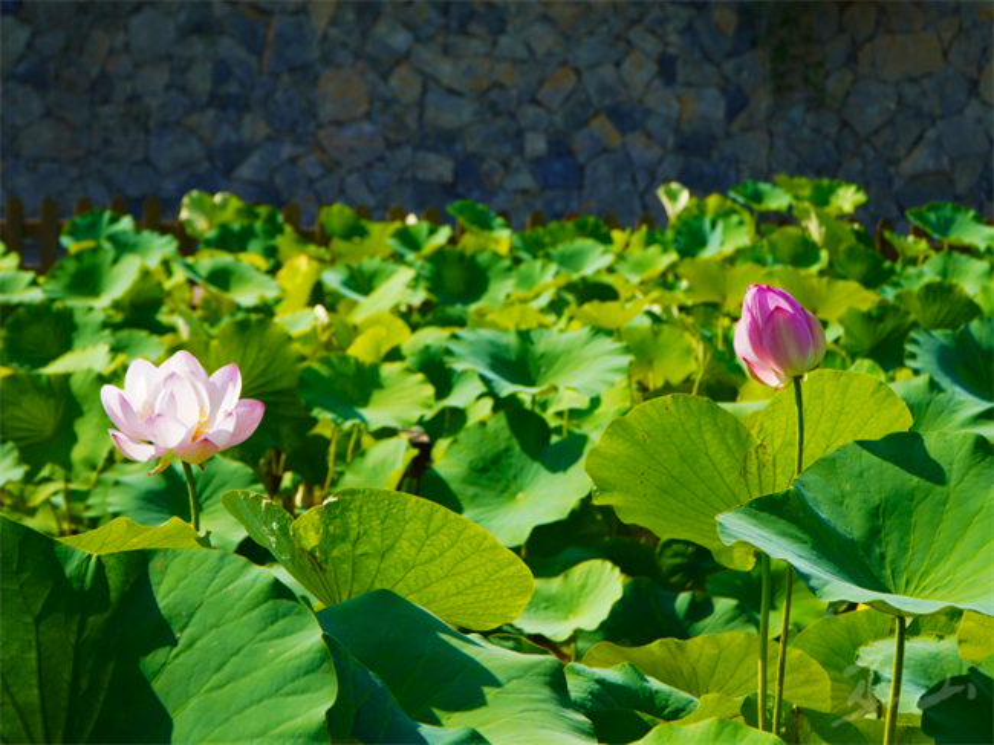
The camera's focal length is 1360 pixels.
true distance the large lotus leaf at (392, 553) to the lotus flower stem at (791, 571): 52 cm
